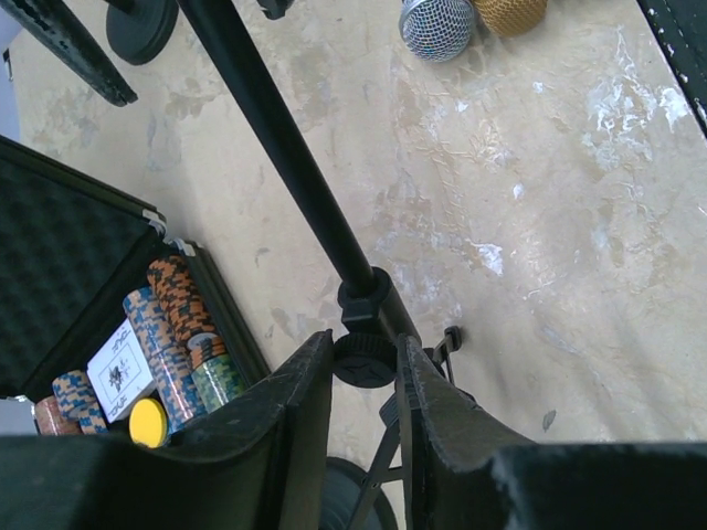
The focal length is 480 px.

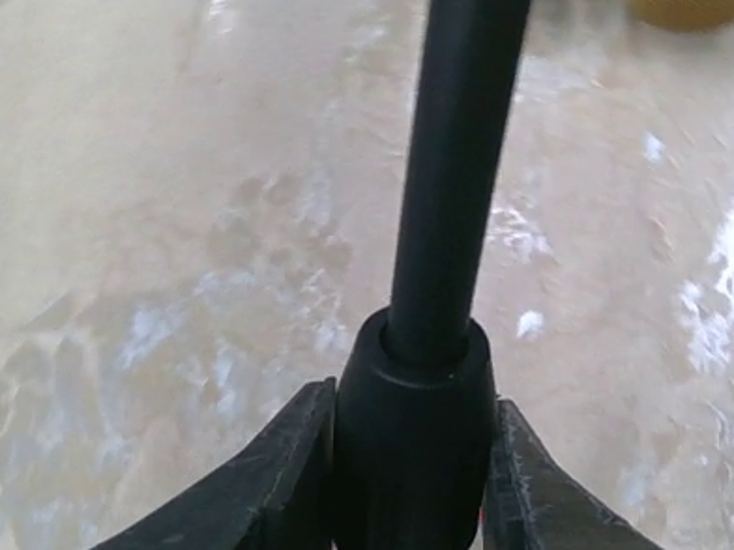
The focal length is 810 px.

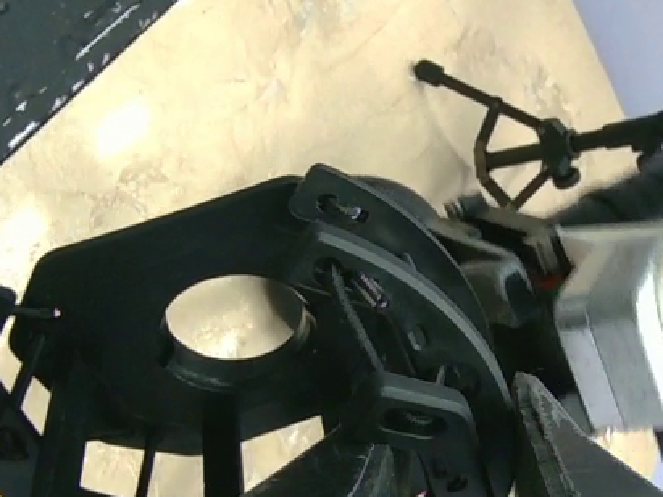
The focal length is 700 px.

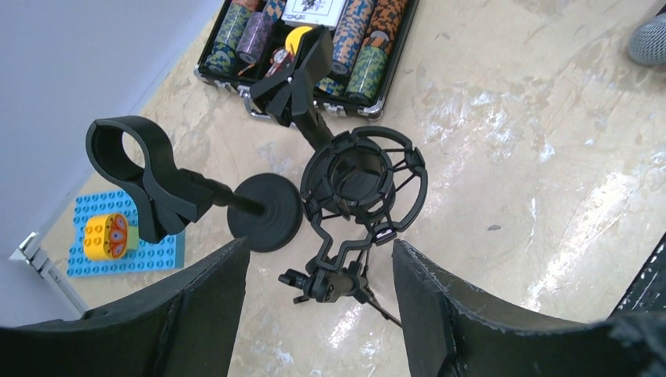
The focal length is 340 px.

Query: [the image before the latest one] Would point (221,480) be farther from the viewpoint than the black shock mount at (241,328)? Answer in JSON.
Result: {"estimate": false}
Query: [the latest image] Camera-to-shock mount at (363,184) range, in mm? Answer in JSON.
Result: {"estimate_mm": 263}
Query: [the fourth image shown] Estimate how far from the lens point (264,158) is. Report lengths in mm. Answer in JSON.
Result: {"estimate_mm": 493}
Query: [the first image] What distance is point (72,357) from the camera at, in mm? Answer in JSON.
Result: {"estimate_mm": 519}
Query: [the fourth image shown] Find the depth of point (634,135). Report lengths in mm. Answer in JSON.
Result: {"estimate_mm": 383}
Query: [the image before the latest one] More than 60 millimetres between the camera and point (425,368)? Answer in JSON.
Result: {"estimate": true}
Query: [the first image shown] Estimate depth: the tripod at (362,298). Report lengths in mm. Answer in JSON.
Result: {"estimate_mm": 155}
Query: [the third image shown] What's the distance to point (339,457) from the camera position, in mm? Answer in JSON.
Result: {"estimate_mm": 101}
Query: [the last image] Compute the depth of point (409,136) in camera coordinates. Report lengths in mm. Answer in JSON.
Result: {"estimate_mm": 447}
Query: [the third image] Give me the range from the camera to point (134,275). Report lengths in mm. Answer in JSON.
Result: {"estimate_mm": 142}
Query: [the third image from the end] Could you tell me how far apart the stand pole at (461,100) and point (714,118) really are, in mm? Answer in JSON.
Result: {"estimate_mm": 194}
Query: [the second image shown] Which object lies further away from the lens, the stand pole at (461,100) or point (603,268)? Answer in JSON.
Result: {"estimate": "point (603,268)"}
